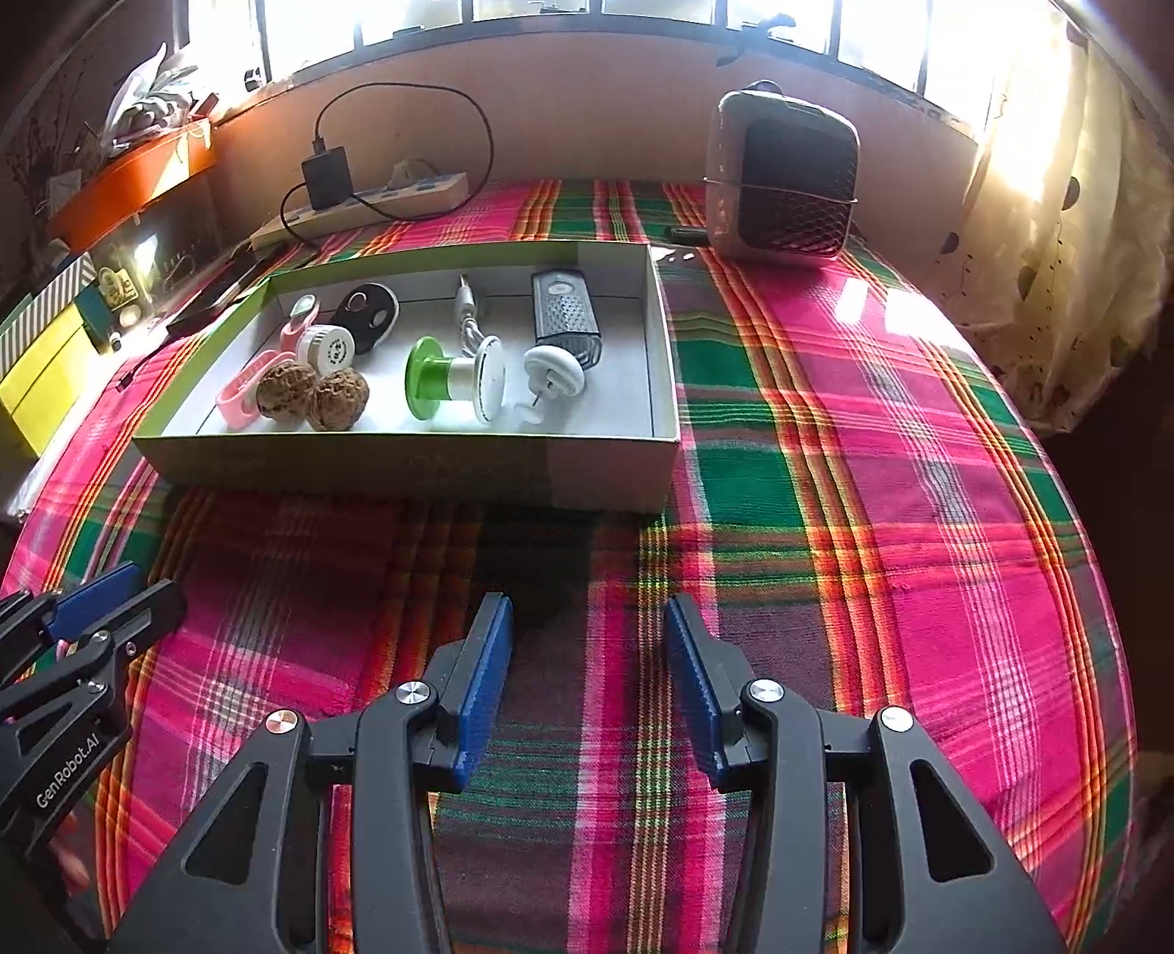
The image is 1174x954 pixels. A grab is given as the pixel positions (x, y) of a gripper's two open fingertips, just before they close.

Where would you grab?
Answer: [[480, 456], [507, 363]]

